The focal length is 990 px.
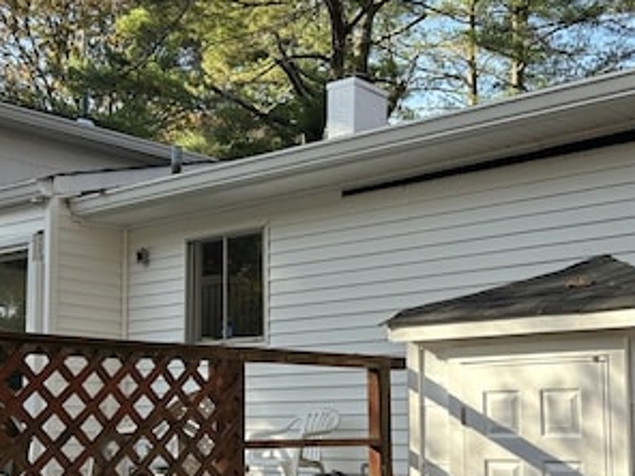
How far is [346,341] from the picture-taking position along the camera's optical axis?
7684mm

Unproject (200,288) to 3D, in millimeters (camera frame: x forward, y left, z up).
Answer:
(8840, 1027, -455)

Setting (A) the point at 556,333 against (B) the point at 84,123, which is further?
(B) the point at 84,123

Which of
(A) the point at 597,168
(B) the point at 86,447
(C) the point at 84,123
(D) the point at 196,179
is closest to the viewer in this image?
(B) the point at 86,447

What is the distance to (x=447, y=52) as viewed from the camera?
19.1m

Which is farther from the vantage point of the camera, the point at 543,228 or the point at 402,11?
the point at 402,11

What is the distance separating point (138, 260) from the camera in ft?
30.3

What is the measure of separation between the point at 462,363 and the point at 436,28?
15.1 meters

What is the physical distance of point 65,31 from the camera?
24.7m

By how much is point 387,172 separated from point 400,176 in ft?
0.35

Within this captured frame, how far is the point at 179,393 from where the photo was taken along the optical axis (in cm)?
447

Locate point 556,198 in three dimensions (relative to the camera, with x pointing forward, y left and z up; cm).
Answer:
(660, -161, 27)

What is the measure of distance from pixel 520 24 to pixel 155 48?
6.59 meters

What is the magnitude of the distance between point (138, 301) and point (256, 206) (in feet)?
5.17

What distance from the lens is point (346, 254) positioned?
7.81m

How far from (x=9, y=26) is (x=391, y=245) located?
1982cm

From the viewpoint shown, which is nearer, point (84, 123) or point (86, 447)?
point (86, 447)

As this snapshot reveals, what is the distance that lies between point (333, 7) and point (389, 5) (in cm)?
116

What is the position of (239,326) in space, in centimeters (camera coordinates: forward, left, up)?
(853, 67, -77)

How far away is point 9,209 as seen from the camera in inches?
362

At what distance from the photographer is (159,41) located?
60.8 ft

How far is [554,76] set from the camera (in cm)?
1786

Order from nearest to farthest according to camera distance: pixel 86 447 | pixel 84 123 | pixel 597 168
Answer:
pixel 86 447
pixel 597 168
pixel 84 123
